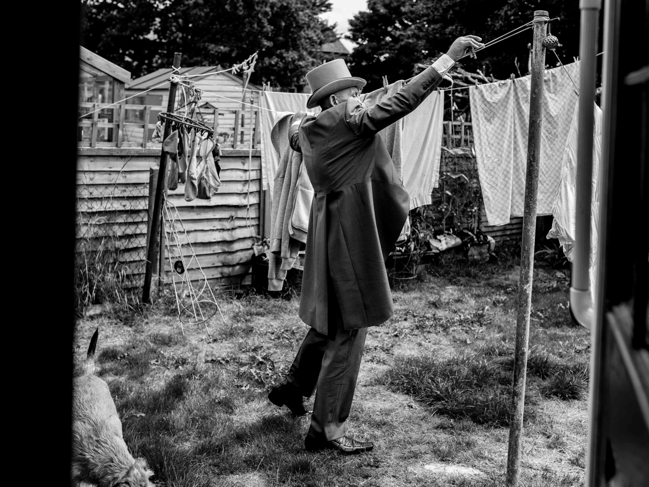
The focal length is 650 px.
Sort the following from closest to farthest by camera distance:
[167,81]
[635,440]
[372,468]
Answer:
[635,440]
[372,468]
[167,81]

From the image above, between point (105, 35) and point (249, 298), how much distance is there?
29234 millimetres

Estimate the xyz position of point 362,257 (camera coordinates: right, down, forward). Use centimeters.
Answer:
(20, 8, 342)

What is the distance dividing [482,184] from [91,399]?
14.3 ft

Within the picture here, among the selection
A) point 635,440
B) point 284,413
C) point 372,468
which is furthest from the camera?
point 284,413

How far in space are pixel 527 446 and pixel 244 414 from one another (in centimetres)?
166

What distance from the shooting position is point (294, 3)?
30.0 meters

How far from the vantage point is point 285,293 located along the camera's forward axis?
6875 mm

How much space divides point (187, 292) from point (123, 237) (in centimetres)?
84

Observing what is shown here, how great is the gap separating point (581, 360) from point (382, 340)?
5.29 ft

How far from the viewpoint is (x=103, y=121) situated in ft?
23.4

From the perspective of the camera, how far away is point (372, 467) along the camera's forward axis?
334 centimetres

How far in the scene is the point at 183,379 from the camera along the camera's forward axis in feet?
14.6

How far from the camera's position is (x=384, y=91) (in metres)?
5.10

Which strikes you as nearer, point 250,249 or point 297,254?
point 297,254

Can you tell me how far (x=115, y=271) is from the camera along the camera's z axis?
6458mm

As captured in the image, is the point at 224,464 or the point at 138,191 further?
the point at 138,191

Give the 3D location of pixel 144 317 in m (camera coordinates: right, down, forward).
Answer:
(-1.66, 0.68, 6.00)

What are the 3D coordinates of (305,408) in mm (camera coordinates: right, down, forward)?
(-116, 1013, 3996)

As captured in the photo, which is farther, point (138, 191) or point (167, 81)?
point (138, 191)

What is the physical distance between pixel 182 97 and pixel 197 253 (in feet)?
5.44

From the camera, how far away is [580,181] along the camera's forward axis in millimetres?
1237

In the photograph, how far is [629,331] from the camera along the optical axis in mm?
931
